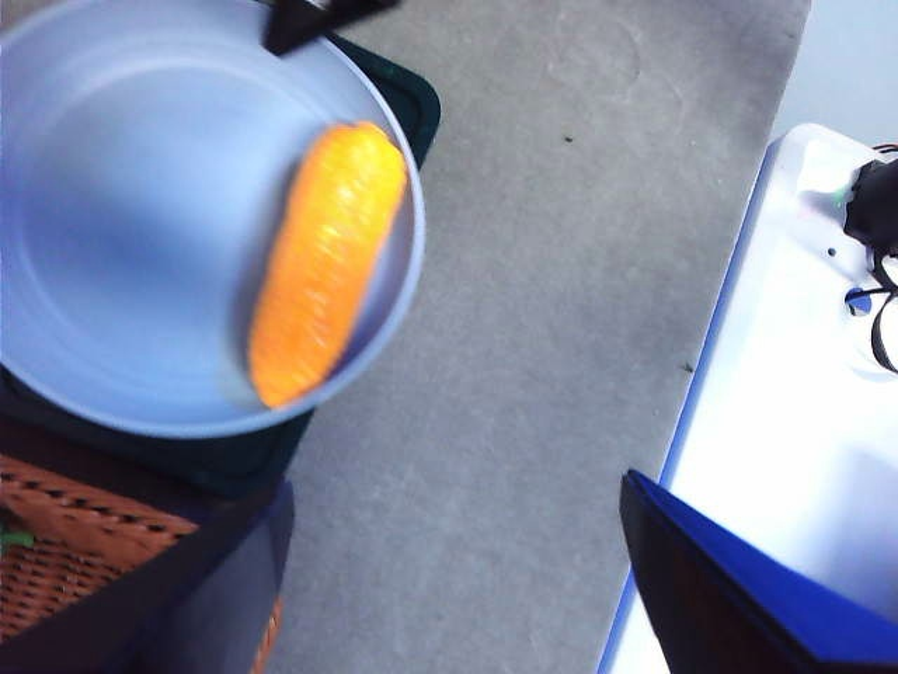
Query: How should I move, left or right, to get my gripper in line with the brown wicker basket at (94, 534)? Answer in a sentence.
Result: With respect to the fingers, the brown wicker basket at (94, 534) is located on the left.
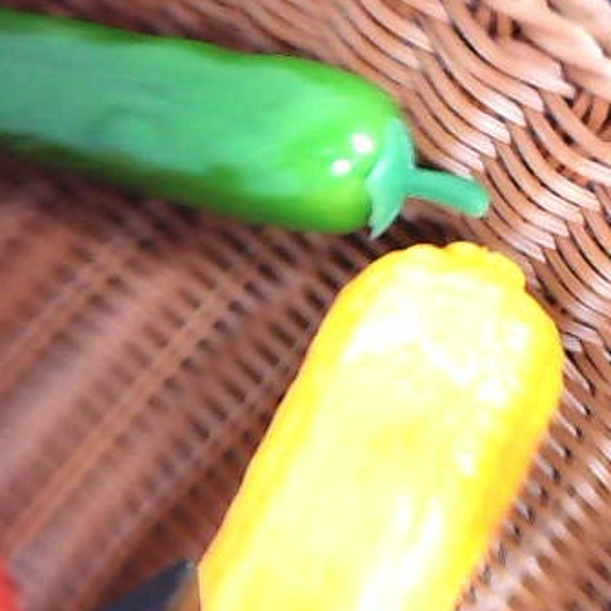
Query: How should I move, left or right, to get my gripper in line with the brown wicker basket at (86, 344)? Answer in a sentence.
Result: With respect to the fingers, the brown wicker basket at (86, 344) is located on the left.
